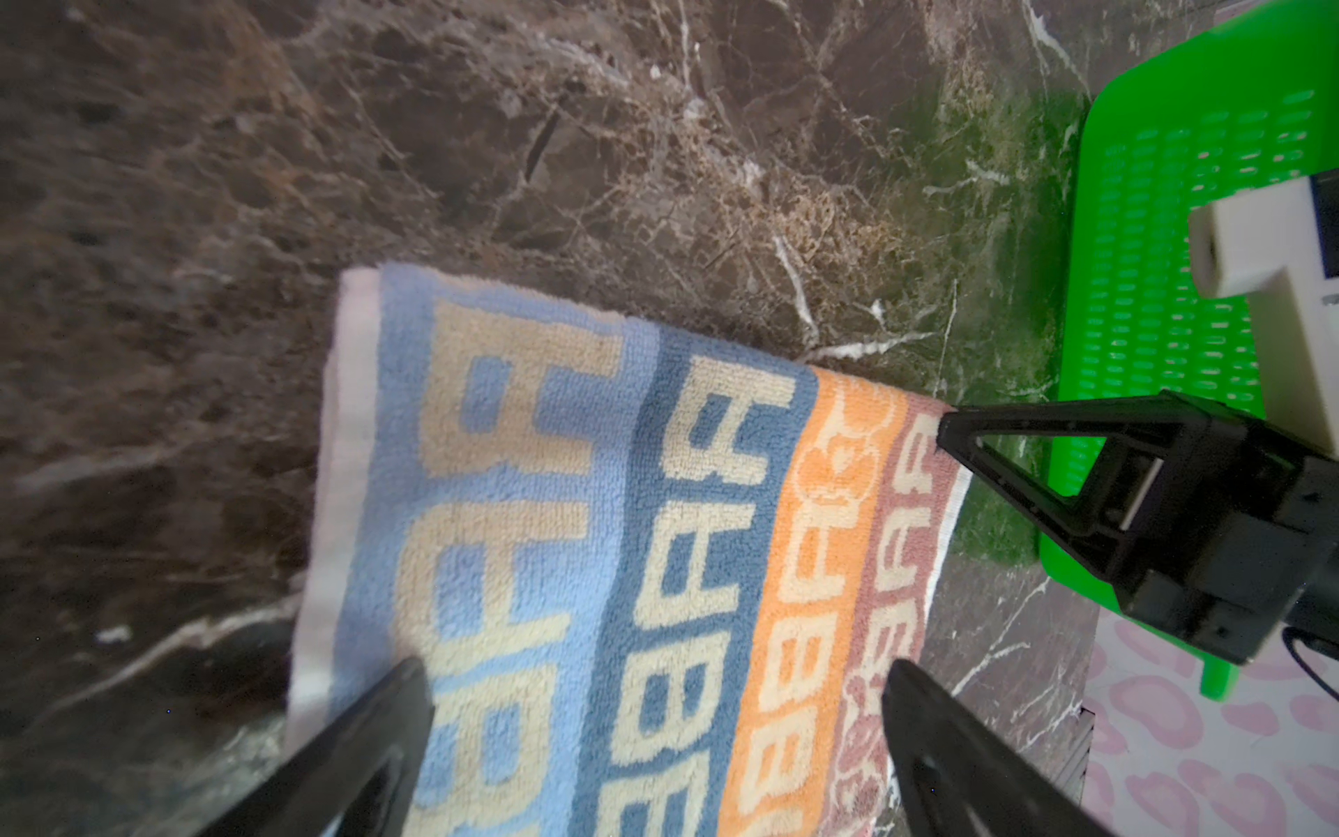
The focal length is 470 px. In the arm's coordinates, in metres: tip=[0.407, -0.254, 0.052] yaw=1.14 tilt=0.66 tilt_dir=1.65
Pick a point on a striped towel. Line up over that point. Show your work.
Striped towel: pixel (579, 543)
Going straight down, the gripper lands at: (575, 612)
Offset right in the picture ≈ 0.001 m
Offset up in the picture ≈ 0.017 m
Picture right, in the arm's axes = (cos(yaw), sin(yaw)) = (cos(1.14), sin(1.14)) = (0.418, 0.909)
Picture up, in the arm's axes = (-sin(yaw), cos(yaw)) = (-0.909, 0.418)
Move = offset right · picture right + offset up · picture up = 0.001 · (0.418, 0.909) + 0.017 · (-0.909, 0.418) = (-0.015, 0.008) m
Goal = tip + move = (0.407, -0.254) + (-0.015, 0.008) = (0.392, -0.246) m
Distance to move = √((-0.015)² + 0.008²) = 0.017 m
Lined up before the move (within 0.02 m)? 0.017 < 0.02, so yes
